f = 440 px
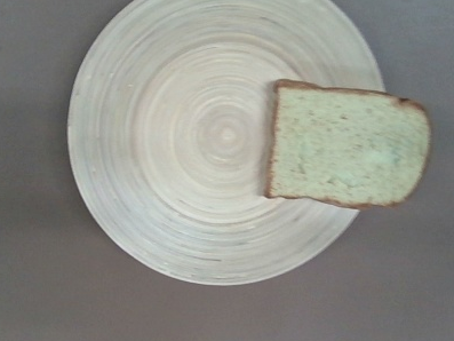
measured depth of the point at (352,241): 510 millimetres
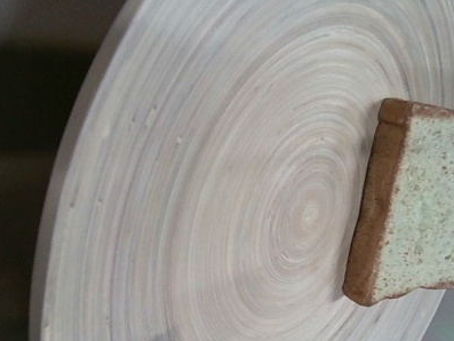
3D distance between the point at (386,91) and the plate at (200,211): 130 millimetres
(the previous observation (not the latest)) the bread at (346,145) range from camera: 428 millimetres
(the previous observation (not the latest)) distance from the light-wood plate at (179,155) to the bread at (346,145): 163 millimetres
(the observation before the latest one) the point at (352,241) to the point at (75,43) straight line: 363 millimetres
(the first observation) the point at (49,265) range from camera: 483 millimetres
